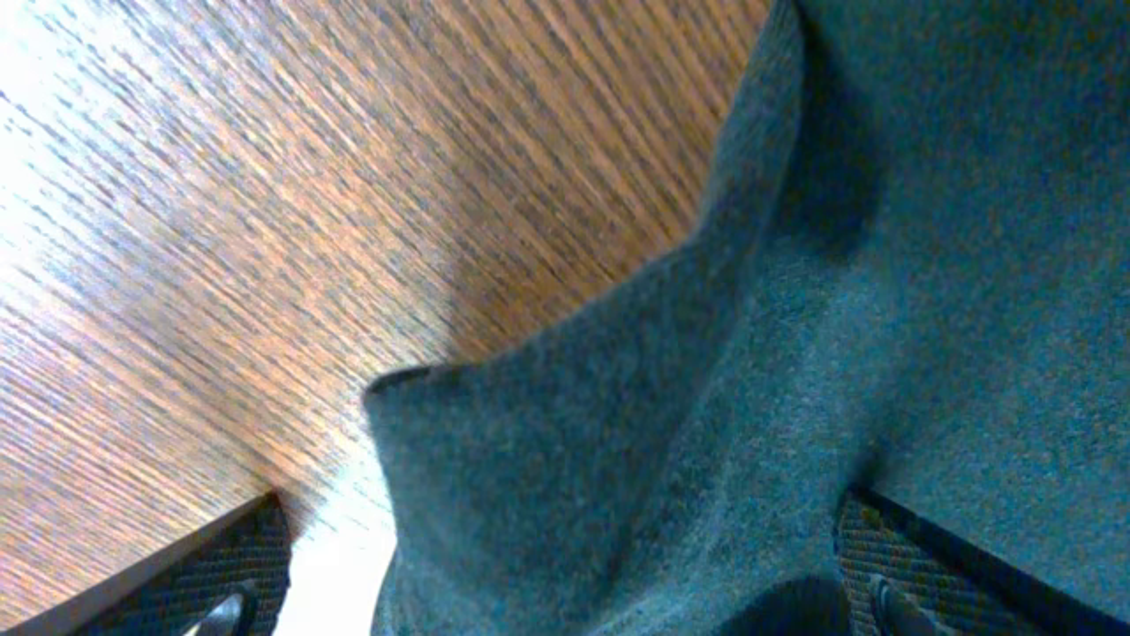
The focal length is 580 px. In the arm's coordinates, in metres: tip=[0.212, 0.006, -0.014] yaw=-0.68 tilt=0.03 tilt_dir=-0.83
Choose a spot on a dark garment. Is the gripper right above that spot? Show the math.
Dark garment: at (873, 334)
Spot straight below the gripper: (562, 513)
Gap right in the picture: about 0.045 m
Gap up in the picture: about 0.035 m
Picture right, in the arm's axes = (cos(yaw), sin(yaw)) = (cos(-0.68), sin(-0.68)) = (0.778, -0.629)
Picture up, in the arm's axes = (-sin(yaw), cos(yaw)) = (0.629, 0.778)
Move = gap right * picture right + gap up * picture up = 0.045 * (0.778, -0.629) + 0.035 * (0.629, 0.778) = (0.057, -0.001) m
Target = tip + move = (0.212, 0.006) + (0.057, -0.001) = (0.269, 0.005) m
Distance to move = sqrt(0.057^2 + (-0.001)^2) = 0.057 m
Lined up (within 0.02 m)? 0.057 >= 0.02, so no
